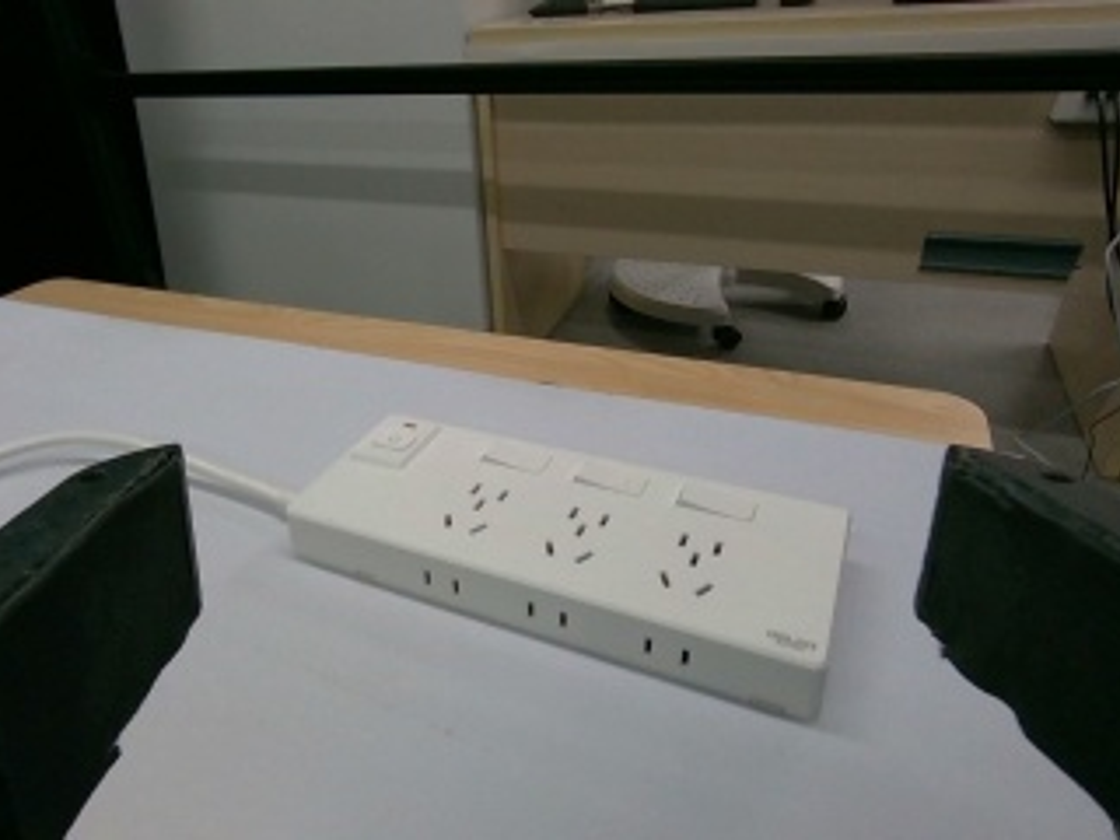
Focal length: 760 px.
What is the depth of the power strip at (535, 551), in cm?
29.2
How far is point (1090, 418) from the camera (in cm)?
136.9
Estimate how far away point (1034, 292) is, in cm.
122.2
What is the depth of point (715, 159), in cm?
134.6
